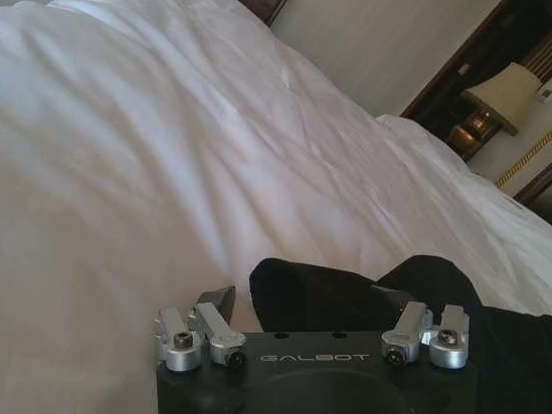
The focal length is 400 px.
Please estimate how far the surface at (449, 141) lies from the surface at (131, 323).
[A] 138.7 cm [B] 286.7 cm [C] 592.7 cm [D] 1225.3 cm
B
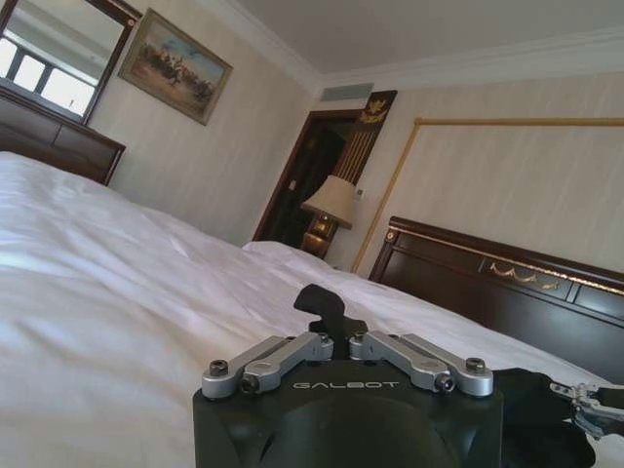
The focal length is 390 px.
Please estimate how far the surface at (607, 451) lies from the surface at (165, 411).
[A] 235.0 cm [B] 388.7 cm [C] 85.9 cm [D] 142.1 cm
C
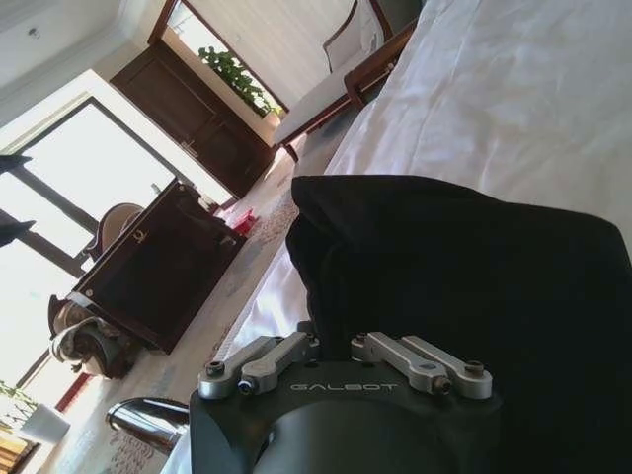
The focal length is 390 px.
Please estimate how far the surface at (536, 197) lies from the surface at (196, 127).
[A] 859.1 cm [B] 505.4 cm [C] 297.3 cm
B
